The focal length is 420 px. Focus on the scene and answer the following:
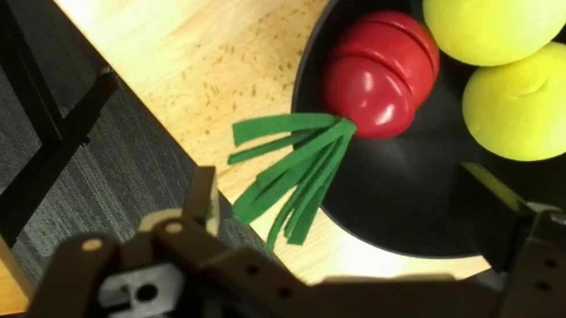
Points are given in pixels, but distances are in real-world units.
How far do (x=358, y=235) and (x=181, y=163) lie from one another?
957mm

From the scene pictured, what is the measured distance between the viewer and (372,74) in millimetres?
177

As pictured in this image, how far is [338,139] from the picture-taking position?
0.602 ft

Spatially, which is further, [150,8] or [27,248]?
[27,248]

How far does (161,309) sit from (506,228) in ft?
0.327

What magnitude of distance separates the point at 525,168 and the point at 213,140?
0.551 feet

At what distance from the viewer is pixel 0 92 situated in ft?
3.363

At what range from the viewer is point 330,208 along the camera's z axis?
0.670ft

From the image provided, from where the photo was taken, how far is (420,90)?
184 millimetres

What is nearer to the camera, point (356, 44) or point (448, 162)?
point (356, 44)

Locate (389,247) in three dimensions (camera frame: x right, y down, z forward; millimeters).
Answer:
(53, 44, 211)

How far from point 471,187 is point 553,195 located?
96mm

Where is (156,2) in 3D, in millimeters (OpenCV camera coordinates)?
(-62, -77, 208)

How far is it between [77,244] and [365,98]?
125 mm

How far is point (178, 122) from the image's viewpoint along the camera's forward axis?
0.236 metres

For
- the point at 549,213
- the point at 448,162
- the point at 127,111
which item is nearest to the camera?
the point at 549,213

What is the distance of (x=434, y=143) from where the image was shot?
0.241 metres

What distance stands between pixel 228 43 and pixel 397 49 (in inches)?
3.39

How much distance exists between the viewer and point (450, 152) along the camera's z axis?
24.3 centimetres

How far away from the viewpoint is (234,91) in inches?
9.00

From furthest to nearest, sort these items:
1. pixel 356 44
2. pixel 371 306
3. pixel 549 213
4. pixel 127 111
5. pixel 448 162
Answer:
pixel 127 111 → pixel 448 162 → pixel 356 44 → pixel 549 213 → pixel 371 306

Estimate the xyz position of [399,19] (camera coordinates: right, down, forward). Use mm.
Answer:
(50, -60, 185)
